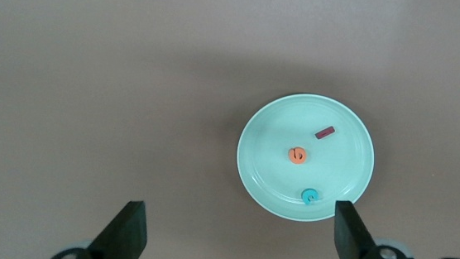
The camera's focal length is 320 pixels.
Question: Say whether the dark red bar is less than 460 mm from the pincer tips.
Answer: yes

